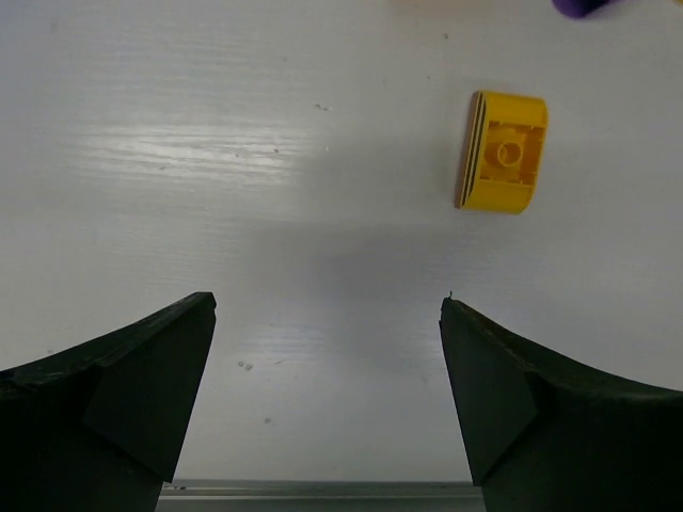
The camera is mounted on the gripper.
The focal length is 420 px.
1. Project the fingertip-to-yellow lego seen at (508, 125) vector onto the approach axis: how long is it?
[A] 53 millimetres
[B] 103 millimetres
B
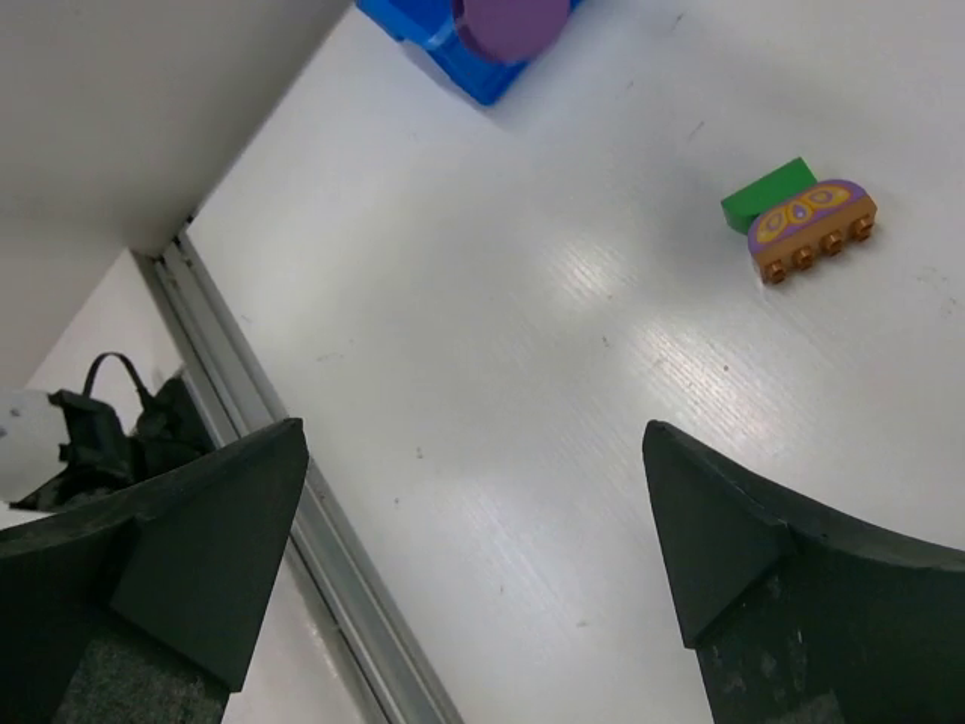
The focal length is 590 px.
2. Project the fingertip-to-blue container seen at (471, 76) vector onto the approach axis: how long is it?
[A] 557 millimetres
[B] 362 millimetres
[C] 859 millimetres
B
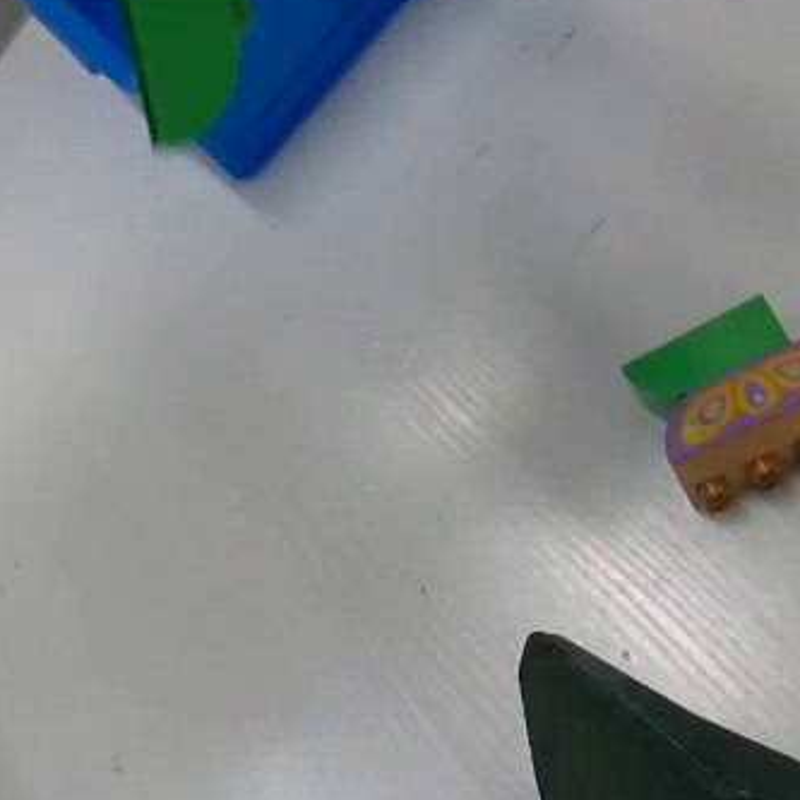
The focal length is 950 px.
3. Project the fingertip-to-green block seen at (721, 347) vector onto the approach axis: how long is it?
[A] 86 millimetres
[B] 47 millimetres
[C] 157 millimetres
C
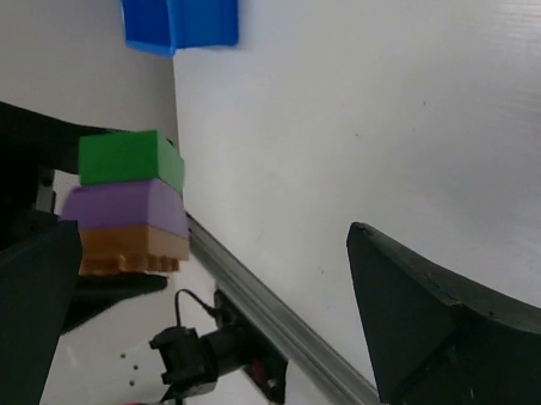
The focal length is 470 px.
4. Project the fingertip-to-small green plastic block seen at (116, 157) vector onto the approach axis: how long is it?
[A] 80 millimetres
[B] 17 millimetres
[C] 175 millimetres
[D] 37 millimetres
D
